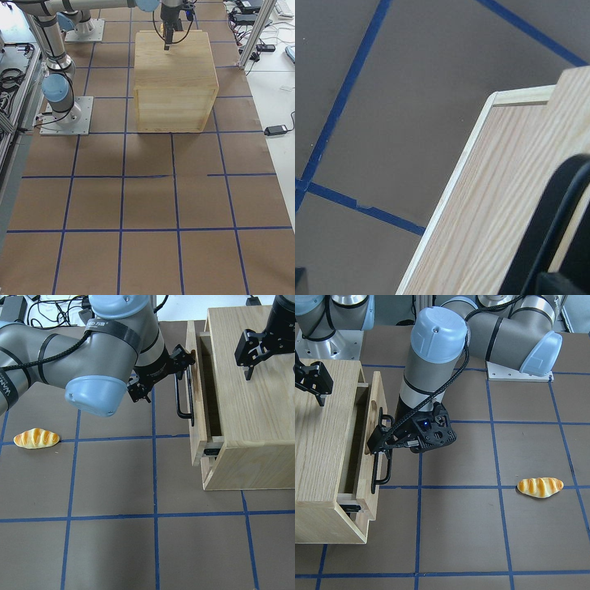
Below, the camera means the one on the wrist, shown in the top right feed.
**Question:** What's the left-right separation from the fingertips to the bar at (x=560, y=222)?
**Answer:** right 4.7 centimeters

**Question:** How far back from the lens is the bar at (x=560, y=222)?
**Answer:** 13.2 centimeters

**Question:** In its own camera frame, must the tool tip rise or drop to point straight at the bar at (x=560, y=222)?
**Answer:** up

